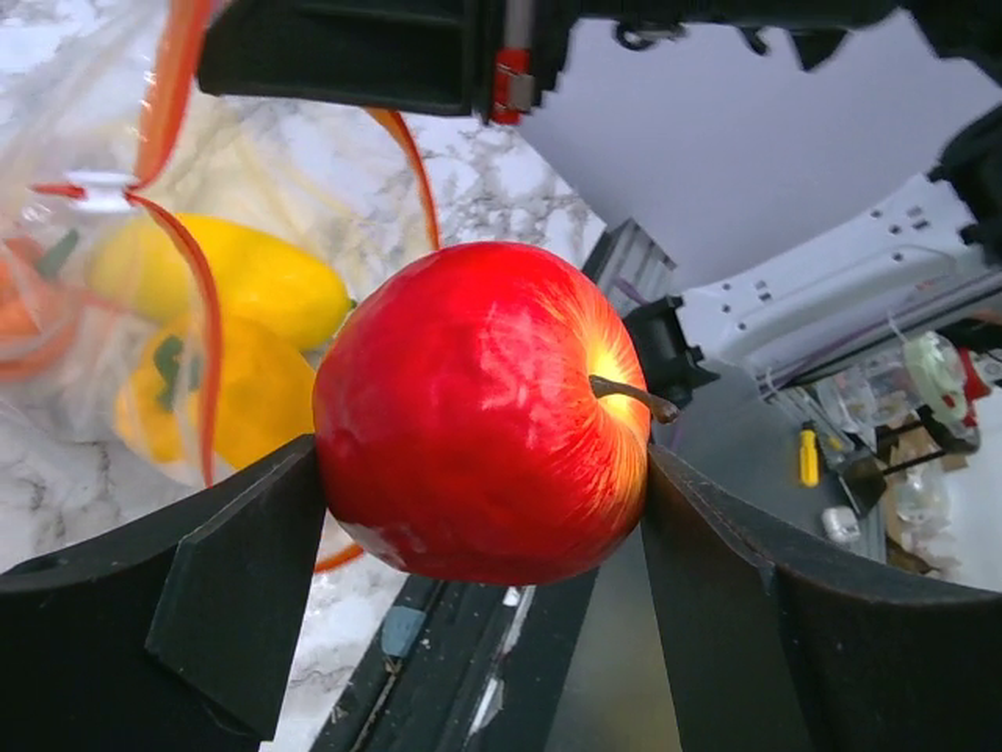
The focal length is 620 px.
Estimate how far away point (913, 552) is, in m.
2.294
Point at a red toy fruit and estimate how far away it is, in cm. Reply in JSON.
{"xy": [481, 445], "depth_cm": 10.6}
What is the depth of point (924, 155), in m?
0.620
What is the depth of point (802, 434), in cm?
85.1
